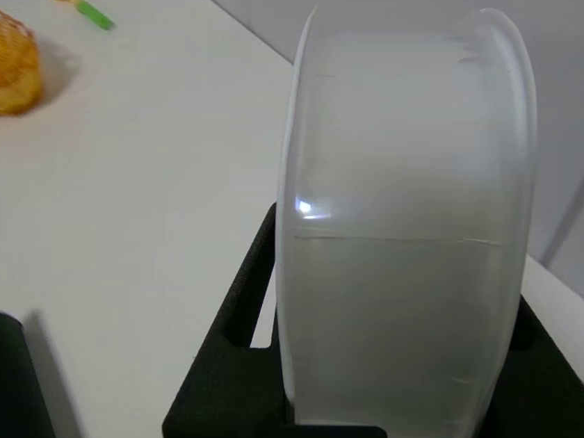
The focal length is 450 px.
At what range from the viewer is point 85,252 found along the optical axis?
1.203ft

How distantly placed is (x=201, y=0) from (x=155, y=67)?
0.172m

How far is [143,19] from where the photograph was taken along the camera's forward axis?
1.972 feet

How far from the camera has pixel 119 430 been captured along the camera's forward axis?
0.899 ft

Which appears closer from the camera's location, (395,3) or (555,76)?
(555,76)

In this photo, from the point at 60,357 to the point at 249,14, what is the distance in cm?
41.8

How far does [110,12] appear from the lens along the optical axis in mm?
623

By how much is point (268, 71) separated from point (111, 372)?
35.5cm

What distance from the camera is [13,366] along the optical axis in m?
0.276

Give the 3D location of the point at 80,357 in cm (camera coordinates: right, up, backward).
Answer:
(-14.0, -9.2, -30.7)

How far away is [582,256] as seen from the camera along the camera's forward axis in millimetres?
281

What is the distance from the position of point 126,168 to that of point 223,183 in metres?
0.094

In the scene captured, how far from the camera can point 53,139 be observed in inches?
17.91

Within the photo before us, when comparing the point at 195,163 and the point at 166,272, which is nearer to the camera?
the point at 166,272

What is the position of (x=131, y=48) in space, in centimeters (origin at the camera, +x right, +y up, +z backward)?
(-19.1, 20.4, -55.8)

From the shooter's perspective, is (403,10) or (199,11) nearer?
(403,10)

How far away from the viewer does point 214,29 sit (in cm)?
58.7

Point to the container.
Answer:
(406, 238)
